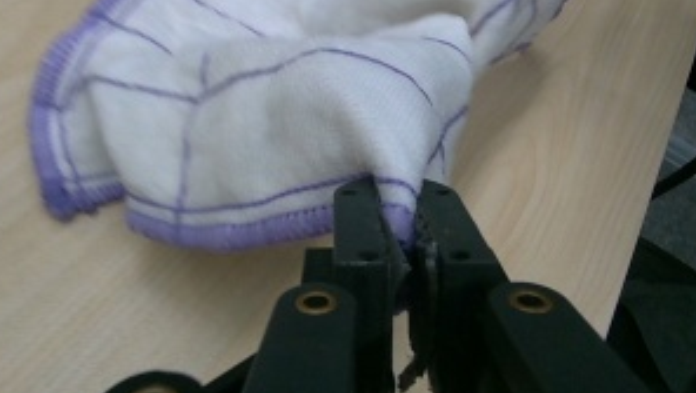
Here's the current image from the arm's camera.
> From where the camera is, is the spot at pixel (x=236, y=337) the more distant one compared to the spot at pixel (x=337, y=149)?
yep
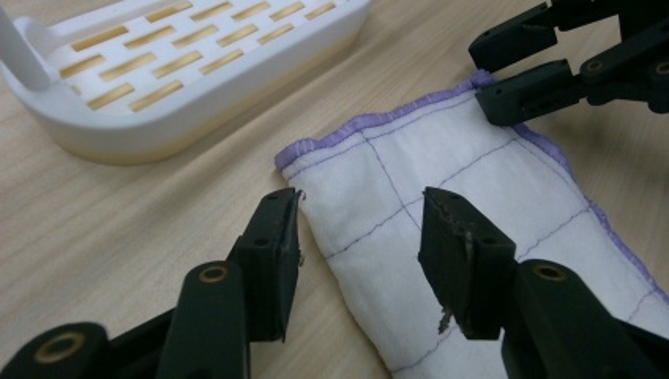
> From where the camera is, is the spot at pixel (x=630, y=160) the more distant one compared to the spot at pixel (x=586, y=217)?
yep
